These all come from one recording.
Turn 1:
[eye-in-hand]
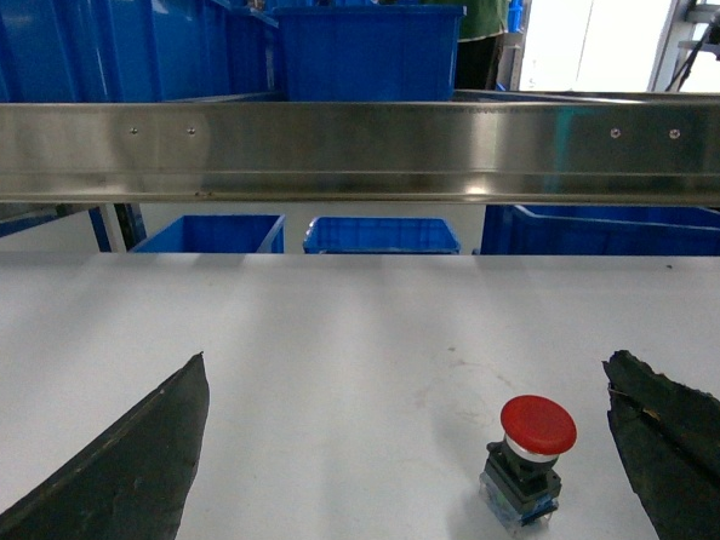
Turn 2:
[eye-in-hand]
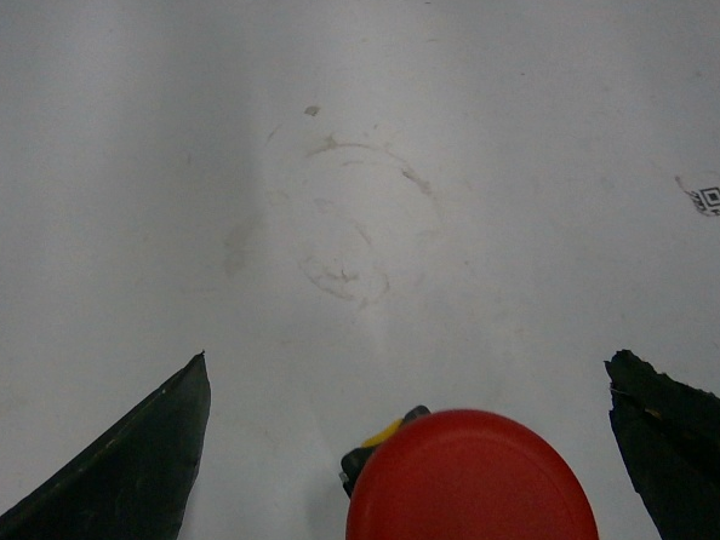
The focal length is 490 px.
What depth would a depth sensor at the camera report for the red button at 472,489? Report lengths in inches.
The camera is 2.9 inches from the red button at 472,489.

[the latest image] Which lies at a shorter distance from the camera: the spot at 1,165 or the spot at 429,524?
The spot at 429,524 is nearer the lens.

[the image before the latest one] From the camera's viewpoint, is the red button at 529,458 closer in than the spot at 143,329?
yes

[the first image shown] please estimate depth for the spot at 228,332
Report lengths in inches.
17.8 inches or so.

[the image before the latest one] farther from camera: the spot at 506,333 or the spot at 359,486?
My answer is the spot at 506,333.

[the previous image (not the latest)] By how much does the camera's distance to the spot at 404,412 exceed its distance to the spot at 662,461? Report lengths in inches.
11.0 inches more distance.

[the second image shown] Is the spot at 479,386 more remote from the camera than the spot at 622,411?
yes

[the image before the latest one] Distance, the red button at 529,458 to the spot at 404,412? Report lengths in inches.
I get 4.9 inches.

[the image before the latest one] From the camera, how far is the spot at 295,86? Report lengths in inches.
Maybe 37.7 inches.

